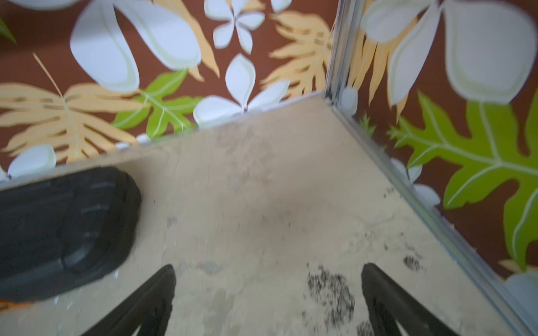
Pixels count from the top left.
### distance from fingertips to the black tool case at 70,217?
28.0 cm

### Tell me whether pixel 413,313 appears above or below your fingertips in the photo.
below

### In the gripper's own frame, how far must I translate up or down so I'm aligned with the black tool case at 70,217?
6.7 cm down

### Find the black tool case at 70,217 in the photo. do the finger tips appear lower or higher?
lower

